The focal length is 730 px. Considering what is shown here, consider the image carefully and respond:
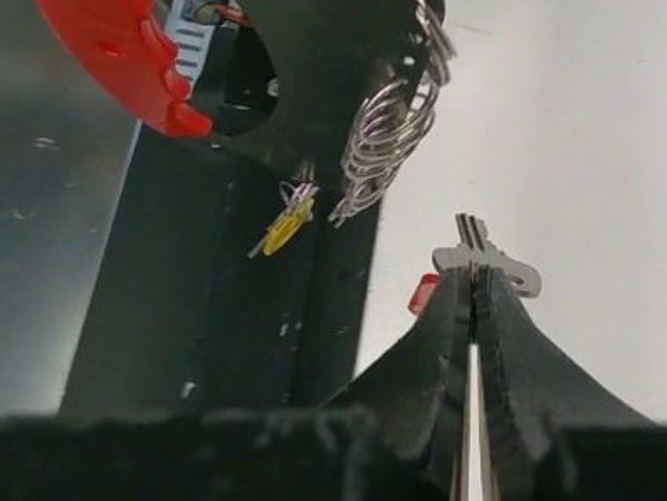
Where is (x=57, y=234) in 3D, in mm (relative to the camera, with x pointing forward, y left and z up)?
(485, 164, 11)

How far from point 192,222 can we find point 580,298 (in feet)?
0.88

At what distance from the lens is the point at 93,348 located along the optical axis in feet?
1.55

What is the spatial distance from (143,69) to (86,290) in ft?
1.02

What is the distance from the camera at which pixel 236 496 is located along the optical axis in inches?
1.32

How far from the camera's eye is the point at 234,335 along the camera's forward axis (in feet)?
1.57

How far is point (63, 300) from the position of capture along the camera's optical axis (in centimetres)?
47.7

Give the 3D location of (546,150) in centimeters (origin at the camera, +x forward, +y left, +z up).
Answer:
(51.8, -15.9, 7.4)

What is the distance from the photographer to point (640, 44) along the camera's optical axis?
21.38 inches

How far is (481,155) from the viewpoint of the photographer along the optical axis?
1.689ft

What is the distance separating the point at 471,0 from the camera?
0.54 meters

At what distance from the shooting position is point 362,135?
0.16 m

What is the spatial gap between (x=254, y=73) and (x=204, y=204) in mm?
98

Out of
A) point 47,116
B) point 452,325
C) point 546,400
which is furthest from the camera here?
point 47,116

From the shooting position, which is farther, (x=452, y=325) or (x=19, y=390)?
(x=19, y=390)

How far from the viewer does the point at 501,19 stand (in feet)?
1.77

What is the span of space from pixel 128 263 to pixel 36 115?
0.372ft

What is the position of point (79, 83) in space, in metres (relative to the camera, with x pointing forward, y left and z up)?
(0.508, 0.162, 0.110)

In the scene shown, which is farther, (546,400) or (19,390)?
(19,390)

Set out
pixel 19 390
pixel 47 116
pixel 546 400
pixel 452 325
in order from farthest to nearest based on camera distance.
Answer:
pixel 47 116 → pixel 19 390 → pixel 452 325 → pixel 546 400

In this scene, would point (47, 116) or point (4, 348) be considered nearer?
point (4, 348)

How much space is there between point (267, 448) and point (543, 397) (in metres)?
0.05

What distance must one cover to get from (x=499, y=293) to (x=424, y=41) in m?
0.05
